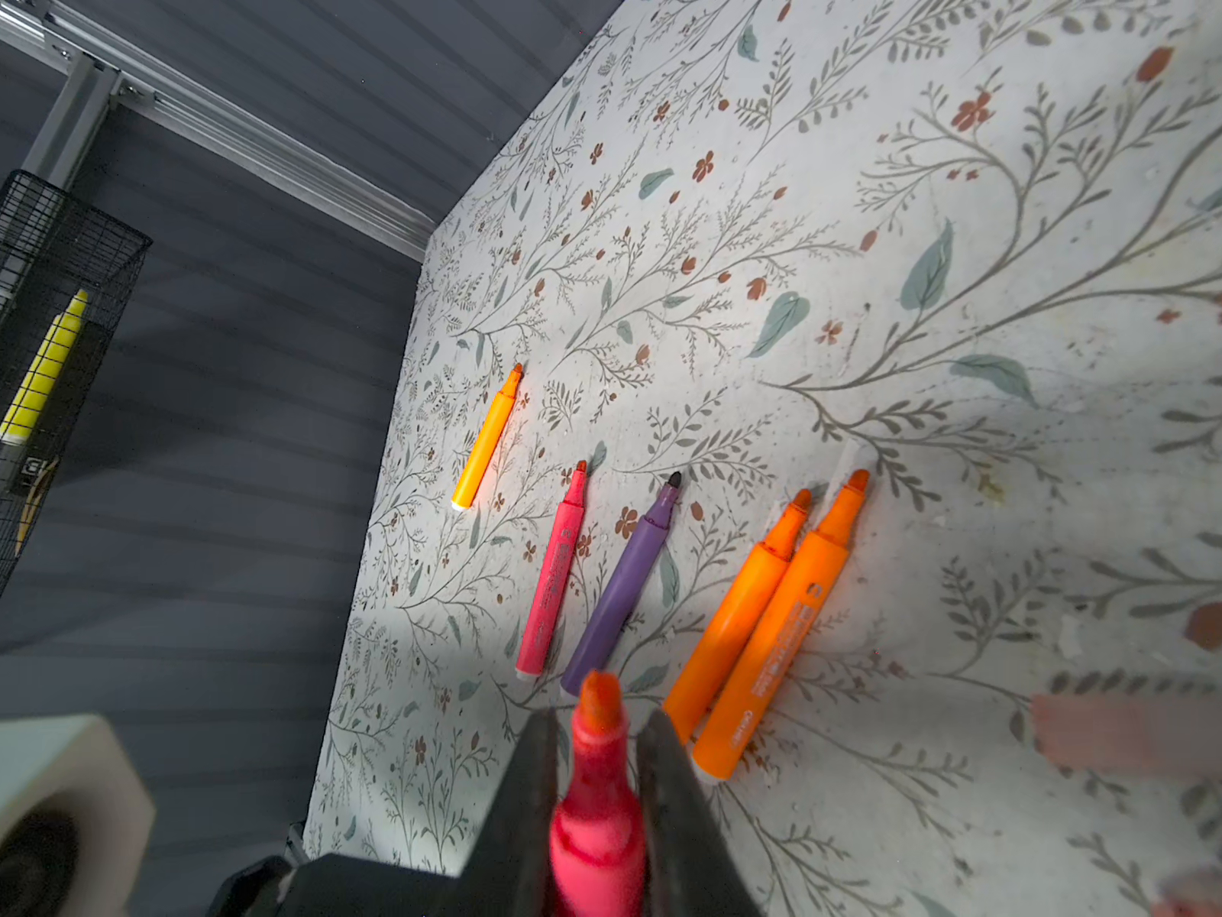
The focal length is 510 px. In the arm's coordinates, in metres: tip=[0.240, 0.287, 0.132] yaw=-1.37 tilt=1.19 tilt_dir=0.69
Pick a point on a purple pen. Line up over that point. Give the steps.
Purple pen: at (625, 579)
Spot straight below the gripper: (881, 739)
Gap right in the picture: about -0.100 m
Gap up in the picture: about 0.065 m
Picture right, in the arm's axes = (cos(yaw), sin(yaw)) = (cos(-1.37), sin(-1.37)) = (0.199, -0.980)
Picture up, in the arm's axes = (-sin(yaw), cos(yaw)) = (0.980, 0.199)
Move = gap right * picture right + gap up * picture up = -0.100 * (0.199, -0.980) + 0.065 * (0.980, 0.199) = (0.044, 0.111) m
Target = tip + move = (0.240, 0.287) + (0.044, 0.111) = (0.284, 0.398) m
Length of the move = sqrt(0.044^2 + 0.111^2) = 0.119 m
Lined up before moving (within 0.02 m)? 0.119 >= 0.02, so no
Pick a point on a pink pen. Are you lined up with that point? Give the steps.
Pink pen: at (554, 571)
Spot straight below the gripper: (881, 739)
Gap right in the picture: about -0.160 m
Gap up in the picture: about 0.082 m
Picture right, in the arm's axes = (cos(yaw), sin(yaw)) = (cos(-1.37), sin(-1.37)) = (0.199, -0.980)
Picture up, in the arm's axes = (-sin(yaw), cos(yaw)) = (0.980, 0.199)
Move = gap right * picture right + gap up * picture up = -0.160 * (0.199, -0.980) + 0.082 * (0.980, 0.199) = (0.049, 0.173) m
Target = tip + move = (0.240, 0.287) + (0.049, 0.173) = (0.289, 0.460) m
Length of the move = sqrt(0.049^2 + 0.173^2) = 0.180 m
Lined up (within 0.02 m)? 0.180 >= 0.02, so no
